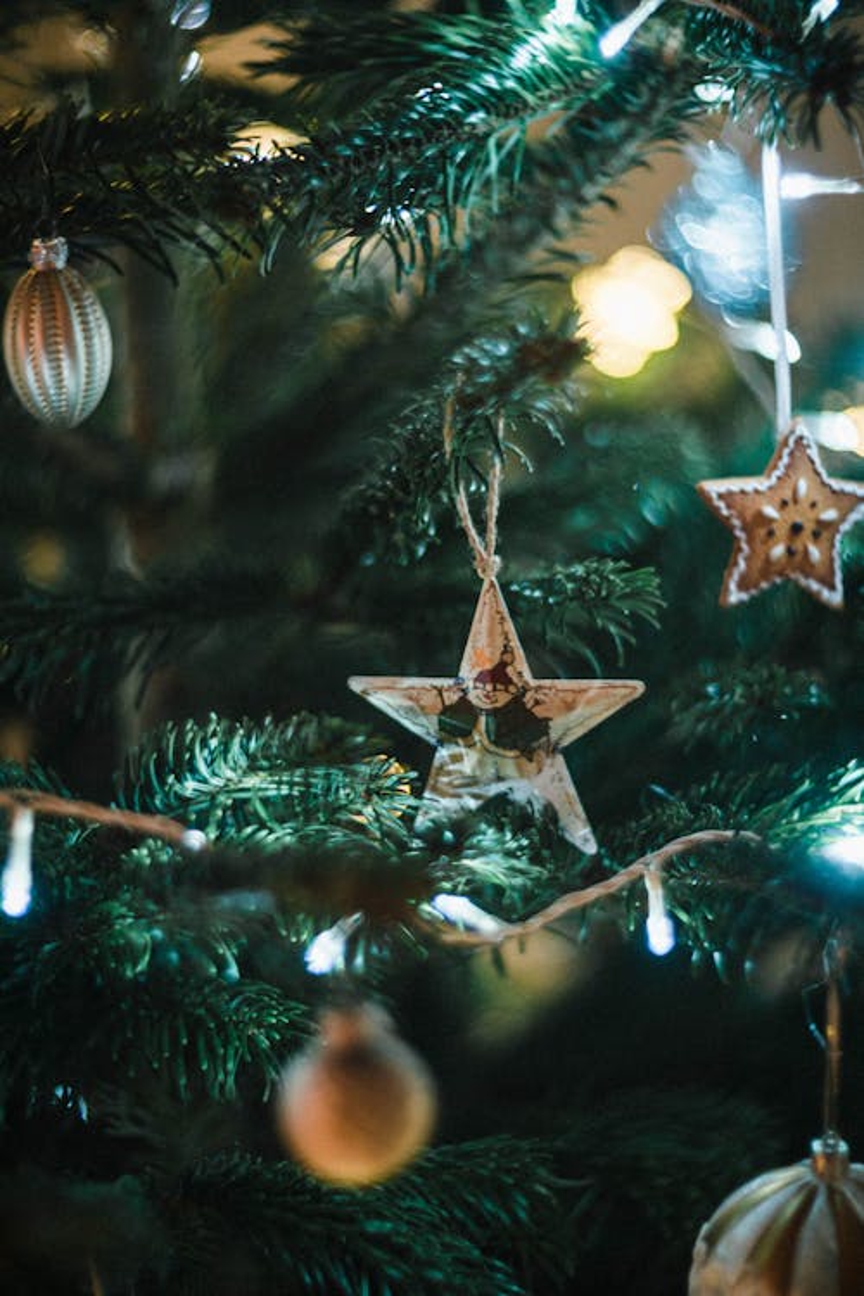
Looking at the hanging string at (776, 282) and the spot at (296, 925), what sits nearer the lens is the spot at (296, 925).
The distance between the lens and the fairy light string at (595, 890) is 58.5 cm.
The estimated distance from the round christmas bauble at (356, 1099) to the fairy light string at (595, 890) is 11.2 cm.
Along the camera's viewing axis, the pine branch at (268, 775) is 63.1 cm out.
